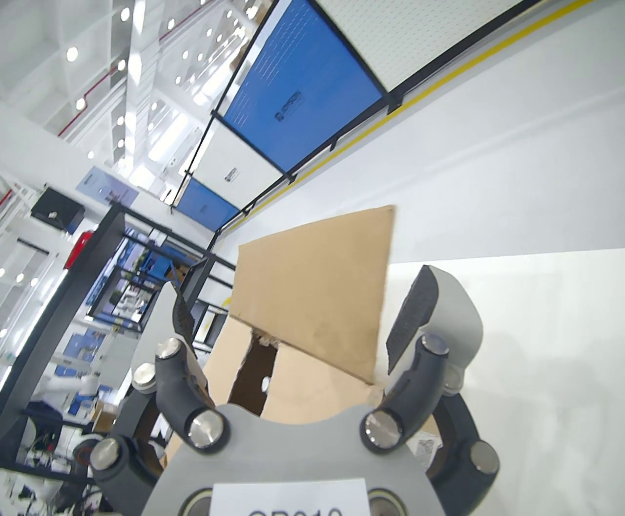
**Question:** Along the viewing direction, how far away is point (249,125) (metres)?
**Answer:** It's roughly 2.403 metres from the lens.

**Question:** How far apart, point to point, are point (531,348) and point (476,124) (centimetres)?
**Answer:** approx 135.4 centimetres

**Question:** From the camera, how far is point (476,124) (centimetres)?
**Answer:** Approximately 111.9 centimetres.

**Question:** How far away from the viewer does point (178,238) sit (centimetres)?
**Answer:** 77.7 centimetres or so.

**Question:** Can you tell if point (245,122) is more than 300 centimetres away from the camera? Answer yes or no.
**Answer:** no

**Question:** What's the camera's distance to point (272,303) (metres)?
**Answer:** The depth is 0.266 metres.

